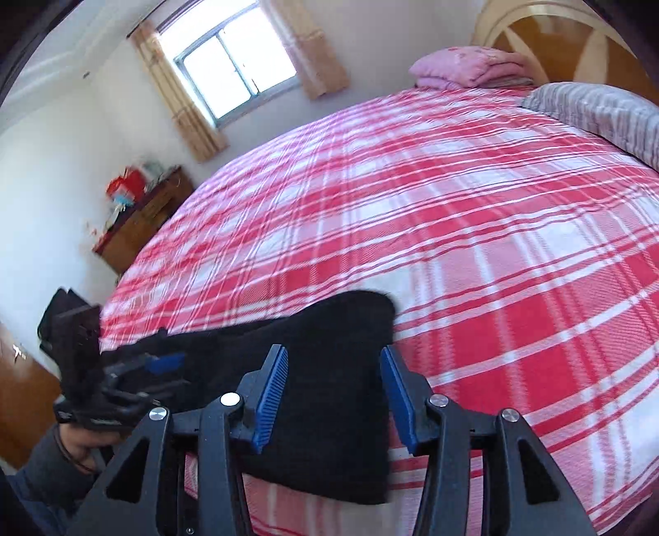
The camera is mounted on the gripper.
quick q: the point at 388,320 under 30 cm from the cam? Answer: Yes.
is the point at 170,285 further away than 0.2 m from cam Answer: Yes.
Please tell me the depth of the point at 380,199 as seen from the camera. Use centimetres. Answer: Roughly 34.0 cm.
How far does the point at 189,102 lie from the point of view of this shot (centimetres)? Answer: Roughly 165.0 cm.
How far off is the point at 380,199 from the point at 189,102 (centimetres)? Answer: Roughly 250.0 cm.
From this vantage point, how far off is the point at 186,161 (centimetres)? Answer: Roughly 217.8 cm.
